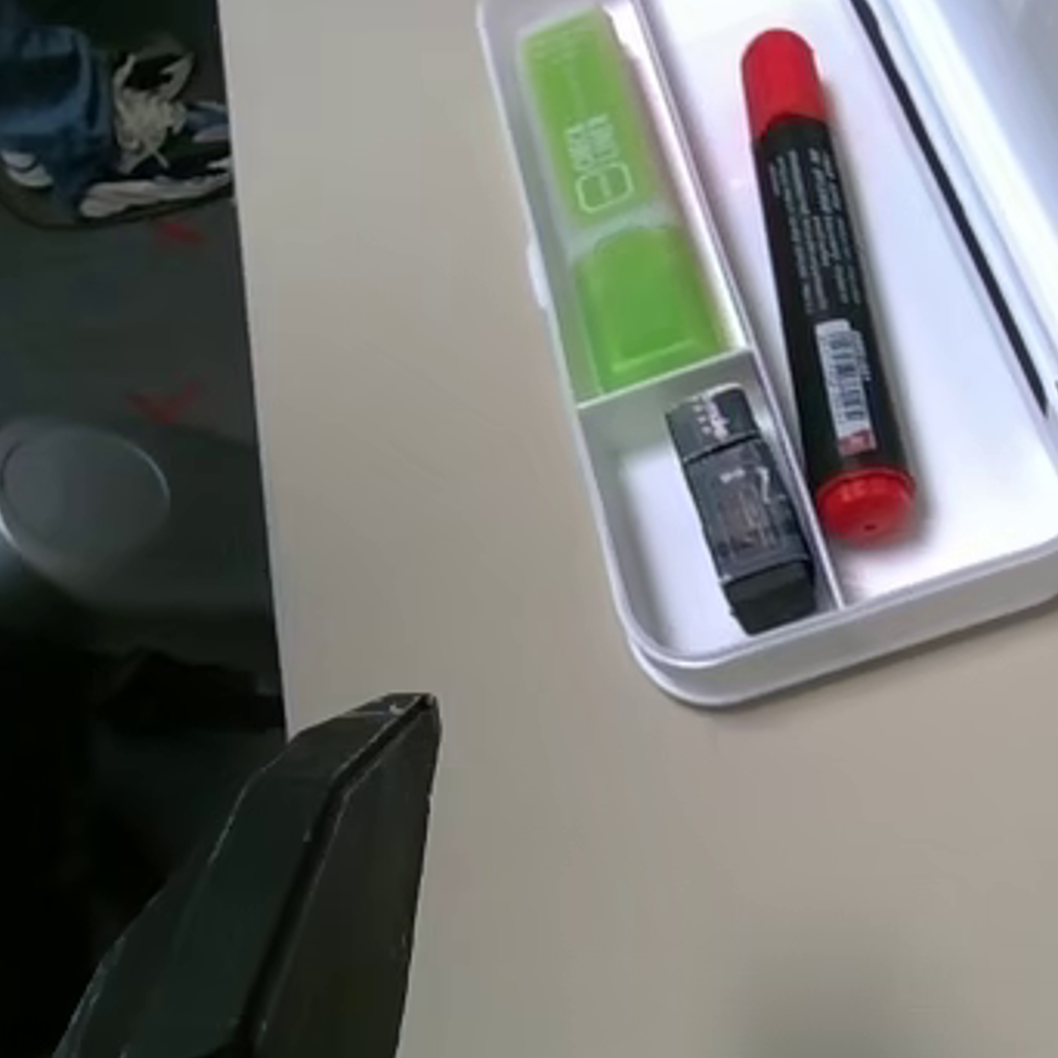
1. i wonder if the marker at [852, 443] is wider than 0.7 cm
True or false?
true
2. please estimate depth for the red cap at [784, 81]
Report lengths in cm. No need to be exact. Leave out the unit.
26
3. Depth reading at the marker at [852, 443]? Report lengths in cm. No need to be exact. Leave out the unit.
22
